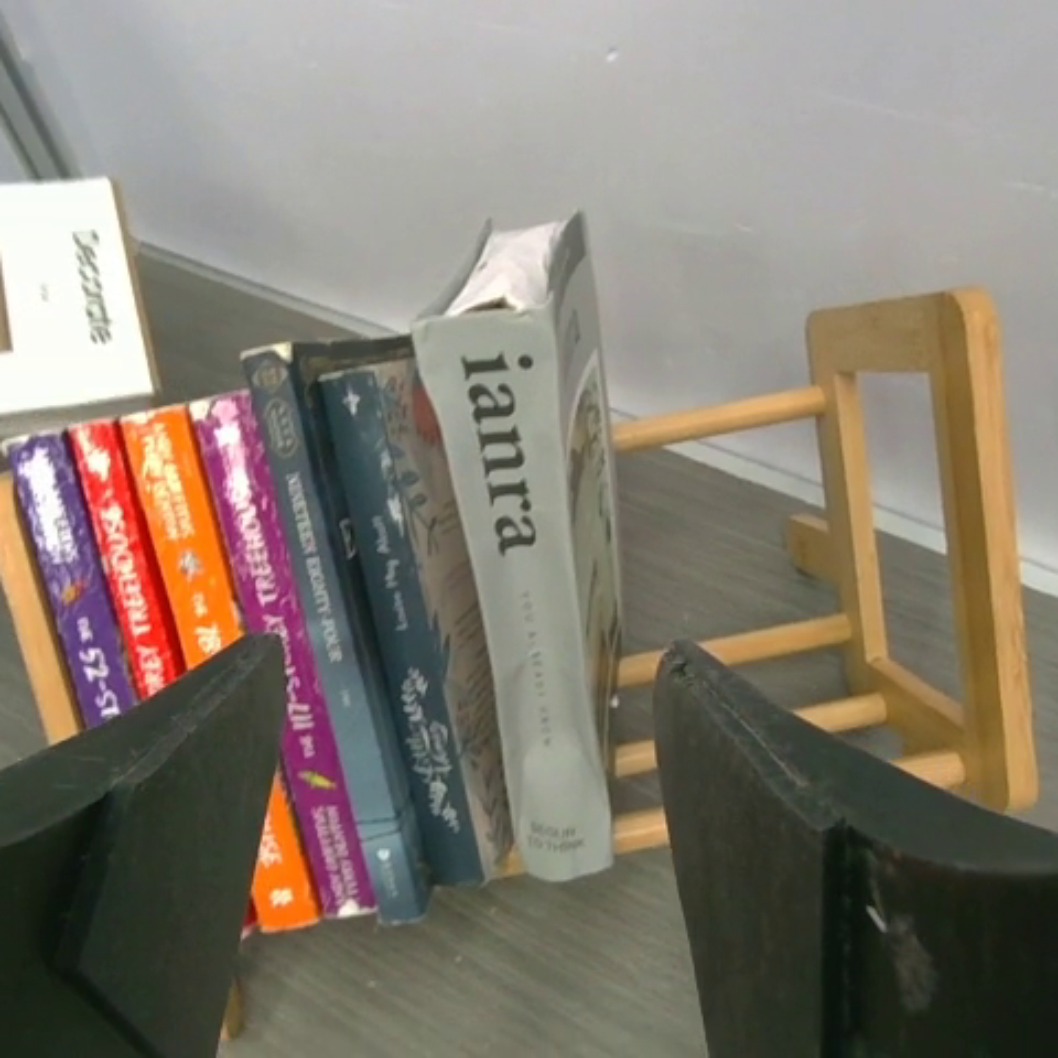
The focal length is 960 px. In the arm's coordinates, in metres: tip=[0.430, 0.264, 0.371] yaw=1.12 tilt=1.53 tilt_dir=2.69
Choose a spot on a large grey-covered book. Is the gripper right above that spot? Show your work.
Large grey-covered book: pixel (510, 351)
Where the gripper would land: (537, 1055)
Error right in the image: about 0.008 m (measured in the arm's xy plane; from this camera angle, the point appears left of the landing spot)
Error up in the image: about 0.134 m
Image right, in the arm's axes = (cos(yaw), sin(yaw)) = (cos(1.12), sin(1.12)) = (0.436, 0.900)
Image up, in the arm's axes = (-sin(yaw), cos(yaw)) = (-0.900, 0.436)
Move = error right * image right + error up * image up = 0.008 * (0.436, 0.900) + 0.134 * (-0.900, 0.436) = (-0.117, 0.066) m
New position = tip + move = (0.430, 0.264) + (-0.117, 0.066) = (0.313, 0.330) m
Distance to move = sqrt((-0.117)^2 + 0.066^2) = 0.134 m
Lined up (within 0.02 m)? 0.134 >= 0.02, so no
